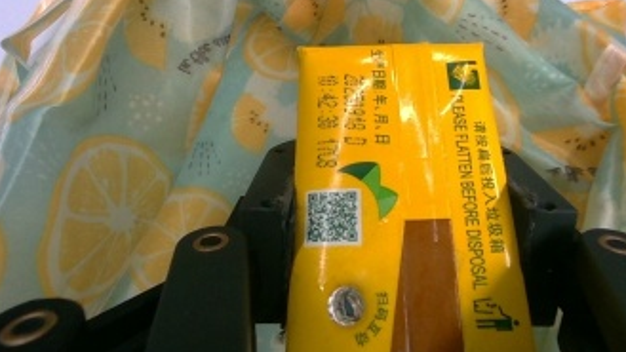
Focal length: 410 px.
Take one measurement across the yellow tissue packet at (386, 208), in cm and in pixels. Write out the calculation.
Physical size ≈ 4.0 cm
Edge pixels: (297, 208), (508, 208)
Size in the image = 508 - 297 = 211 px
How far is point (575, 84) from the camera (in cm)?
13.3
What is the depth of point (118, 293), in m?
0.17
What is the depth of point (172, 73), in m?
0.14
